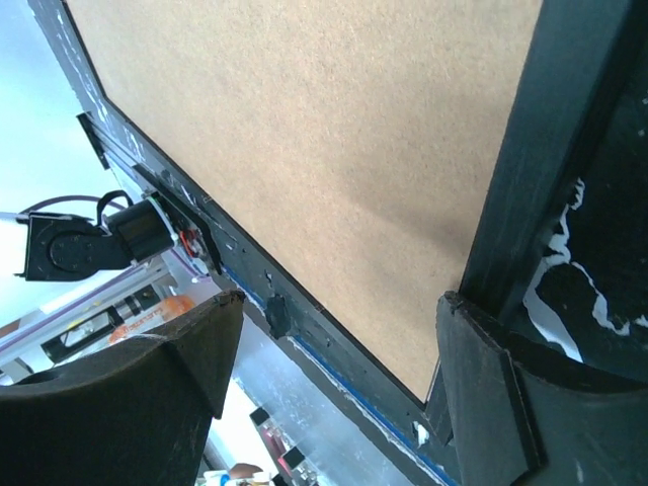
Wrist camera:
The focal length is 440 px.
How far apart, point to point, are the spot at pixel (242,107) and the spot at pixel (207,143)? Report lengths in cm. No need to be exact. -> 7 cm
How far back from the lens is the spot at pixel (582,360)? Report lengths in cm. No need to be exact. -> 13 cm
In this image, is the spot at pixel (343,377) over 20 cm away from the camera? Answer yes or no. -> yes
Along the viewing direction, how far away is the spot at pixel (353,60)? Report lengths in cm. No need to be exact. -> 13 cm
